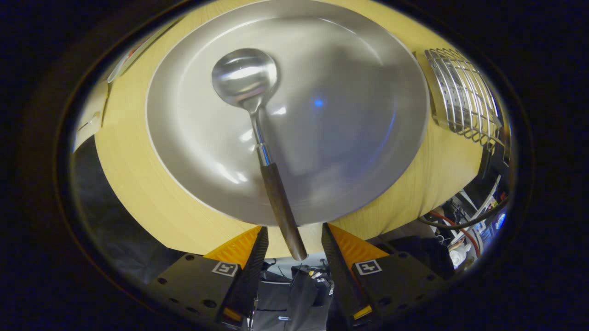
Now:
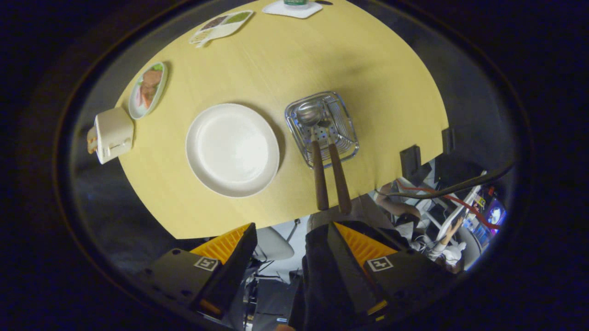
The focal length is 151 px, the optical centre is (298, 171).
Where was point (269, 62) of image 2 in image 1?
out of view
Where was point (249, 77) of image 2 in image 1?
out of view
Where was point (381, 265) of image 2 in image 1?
on the gripper
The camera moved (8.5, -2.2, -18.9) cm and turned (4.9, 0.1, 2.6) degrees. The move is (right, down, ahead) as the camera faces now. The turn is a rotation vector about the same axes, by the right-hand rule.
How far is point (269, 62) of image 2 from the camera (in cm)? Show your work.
Same point in image 1: out of view, so can't triangulate
Depth by eye ≈ 21.2 cm
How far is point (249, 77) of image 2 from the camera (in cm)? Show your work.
Same point in image 1: out of view, so can't triangulate
Depth by eye ≈ 22.5 cm
